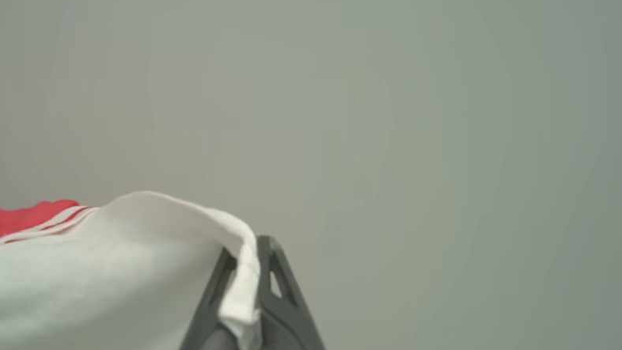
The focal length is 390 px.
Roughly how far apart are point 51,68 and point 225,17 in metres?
0.152

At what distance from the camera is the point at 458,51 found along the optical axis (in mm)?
313

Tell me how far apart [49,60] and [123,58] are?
0.069m

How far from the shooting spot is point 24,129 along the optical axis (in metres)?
0.288

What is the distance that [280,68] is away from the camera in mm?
265

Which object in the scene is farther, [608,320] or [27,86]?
[608,320]

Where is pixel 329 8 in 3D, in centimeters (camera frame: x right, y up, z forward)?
(1.1, 11.3, 28.1)

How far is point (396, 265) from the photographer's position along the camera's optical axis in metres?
0.299

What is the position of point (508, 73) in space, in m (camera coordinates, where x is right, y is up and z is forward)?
(0.144, 0.074, 0.324)

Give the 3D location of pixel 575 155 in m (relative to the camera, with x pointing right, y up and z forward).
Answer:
(0.204, 0.014, 0.341)

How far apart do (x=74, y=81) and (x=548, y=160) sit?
0.374 m

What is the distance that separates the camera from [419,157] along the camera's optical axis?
11.60 inches

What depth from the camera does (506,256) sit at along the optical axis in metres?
0.323

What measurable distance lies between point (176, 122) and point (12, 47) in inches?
6.37

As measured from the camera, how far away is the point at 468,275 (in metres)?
0.317

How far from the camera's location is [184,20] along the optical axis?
26.9 cm

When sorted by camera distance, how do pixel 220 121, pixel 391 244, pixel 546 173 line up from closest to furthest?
1. pixel 220 121
2. pixel 391 244
3. pixel 546 173

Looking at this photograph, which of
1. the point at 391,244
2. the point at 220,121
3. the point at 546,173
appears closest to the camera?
the point at 220,121

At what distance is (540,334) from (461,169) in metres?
0.158

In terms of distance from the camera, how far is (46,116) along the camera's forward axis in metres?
0.288

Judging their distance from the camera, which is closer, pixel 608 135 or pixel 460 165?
pixel 460 165

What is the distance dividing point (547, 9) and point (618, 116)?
103mm

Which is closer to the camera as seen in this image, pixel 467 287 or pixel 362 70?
pixel 362 70
